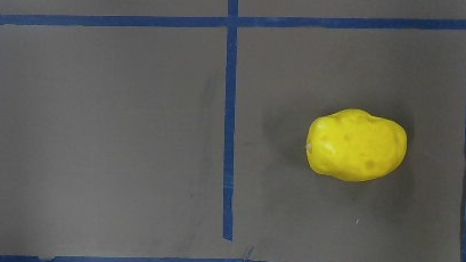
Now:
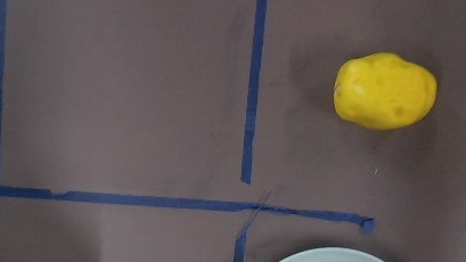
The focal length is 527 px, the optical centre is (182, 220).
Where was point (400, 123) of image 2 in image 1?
[373, 175]
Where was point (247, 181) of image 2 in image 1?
[229, 238]
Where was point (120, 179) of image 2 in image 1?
[105, 242]
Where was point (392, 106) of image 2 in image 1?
[362, 160]
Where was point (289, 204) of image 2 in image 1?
[273, 258]
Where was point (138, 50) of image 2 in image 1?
[116, 119]
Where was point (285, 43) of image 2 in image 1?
[257, 104]
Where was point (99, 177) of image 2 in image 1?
[85, 241]
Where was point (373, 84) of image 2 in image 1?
[342, 140]
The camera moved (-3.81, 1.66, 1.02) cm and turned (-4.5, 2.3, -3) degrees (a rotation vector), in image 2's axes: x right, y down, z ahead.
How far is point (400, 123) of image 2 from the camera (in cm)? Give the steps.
Match in image 1: (373, 175)
Lens distortion: small
Without the rotation = (373, 175) rotated by (4.5, -2.3, 3) degrees = (354, 143)
Shift in x = 354 - 400 = -46 px
Pixels from centre = 354 - 182 = 172 px
Depth = (focal length * move right - pixels from centre * move ahead) / shift = (527 * (-3.81) - 172 * 1.02) / (-46) = (-2007.87 - 175.44) / (-46) = -2183.31 / (-46) = 47.5 cm
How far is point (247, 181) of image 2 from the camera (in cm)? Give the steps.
Match in image 1: (229, 238)
Lens distortion: small
Without the rotation = (229, 238) rotated by (4.5, -2.3, 3) degrees = (208, 198)
Shift in x = 208 - 247 = -39 px
Pixels from centre = 208 - 182 = 26 px
Depth = (focal length * move right - pixels from centre * move ahead) / shift = (527 * (-3.81) - 26 * 1.02) / (-39) = (-2007.87 - 26.52) / (-39) = -2034.39 / (-39) = 52.2 cm
